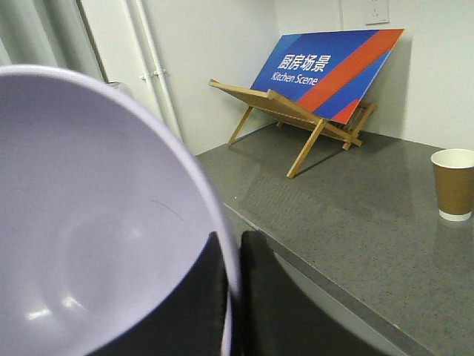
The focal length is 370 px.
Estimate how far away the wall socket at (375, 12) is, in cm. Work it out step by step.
Actual size: about 7.8 cm
Edge pixels: (364, 12), (389, 12)
Apparent size = 389 - 364 = 25 px
Distance = focal length * actual size / apparent size = 370 * 7.8 / 25 = 115.4 cm
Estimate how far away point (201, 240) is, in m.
0.145
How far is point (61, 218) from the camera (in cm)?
16.7
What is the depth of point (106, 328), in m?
0.161
